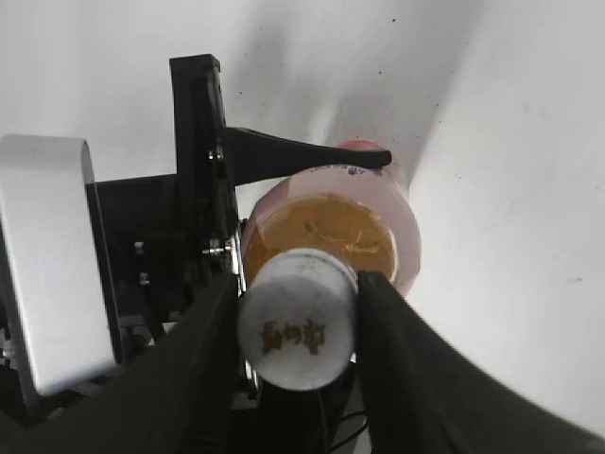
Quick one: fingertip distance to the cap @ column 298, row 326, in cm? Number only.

2.2

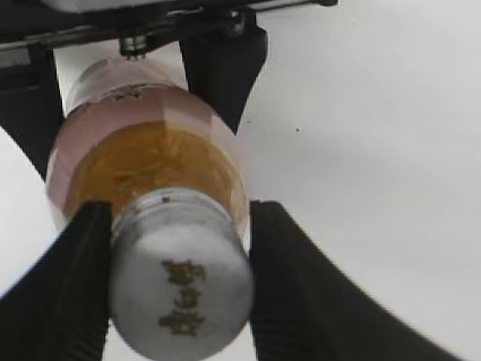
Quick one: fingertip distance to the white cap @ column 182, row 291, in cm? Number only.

2.0

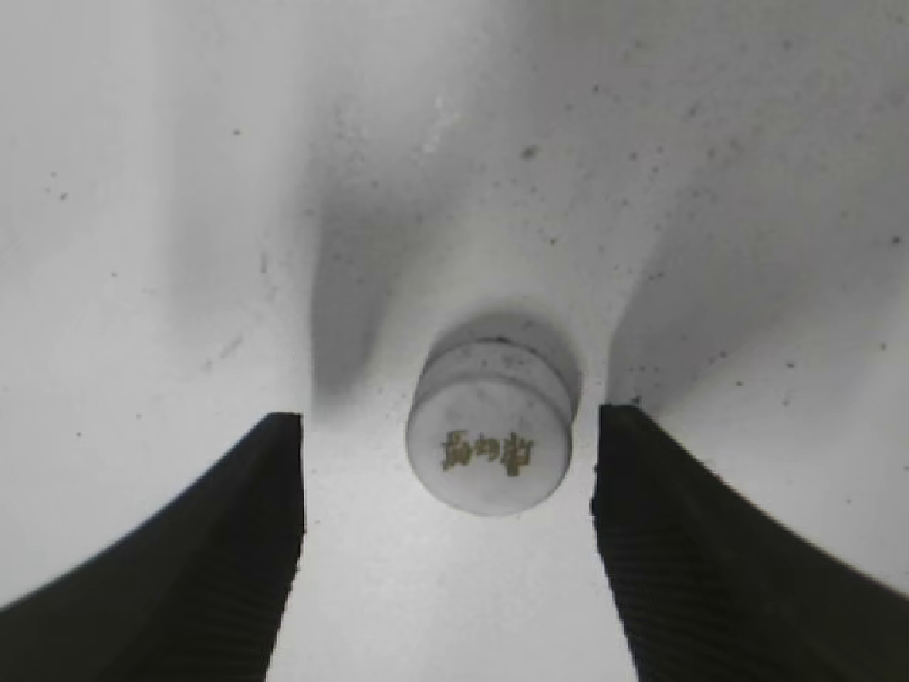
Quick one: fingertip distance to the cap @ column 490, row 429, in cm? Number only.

1.3

